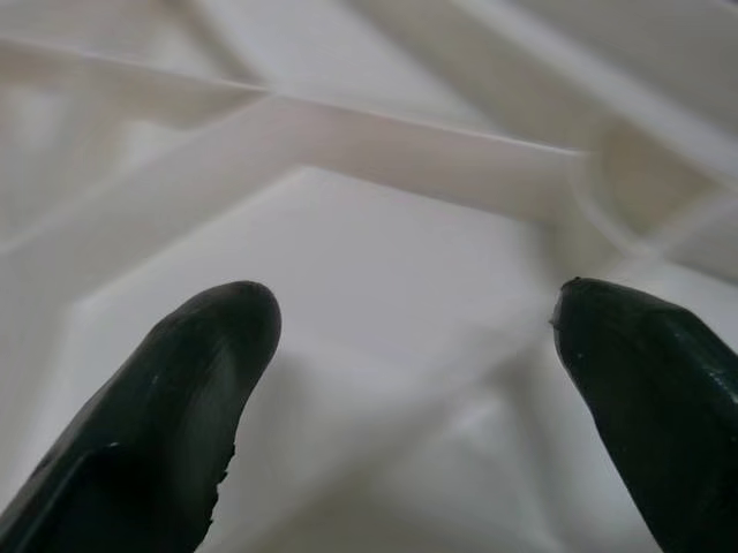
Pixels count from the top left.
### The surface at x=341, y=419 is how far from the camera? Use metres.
About 0.113 m.

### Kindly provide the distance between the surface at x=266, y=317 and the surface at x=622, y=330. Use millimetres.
About 64 mm.

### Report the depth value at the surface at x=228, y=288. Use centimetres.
About 9.2 cm.

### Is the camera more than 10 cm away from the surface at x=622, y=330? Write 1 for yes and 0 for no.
0

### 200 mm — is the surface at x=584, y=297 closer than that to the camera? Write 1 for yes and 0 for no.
1

